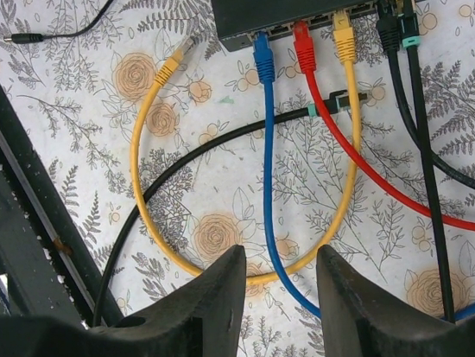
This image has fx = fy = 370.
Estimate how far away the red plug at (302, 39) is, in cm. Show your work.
Physical size ≈ 3.7 cm
Opposite edges: (298, 21), (310, 72)
Size in the image = √((310 - 298)² + (72 - 21)²) = 52 px
Distance from the camera = focal length · physical size / size in the image = 370 · 3.7 / 52 = 26.3 cm
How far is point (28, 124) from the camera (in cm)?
32.3
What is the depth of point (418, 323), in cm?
7.1
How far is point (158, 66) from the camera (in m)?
0.299
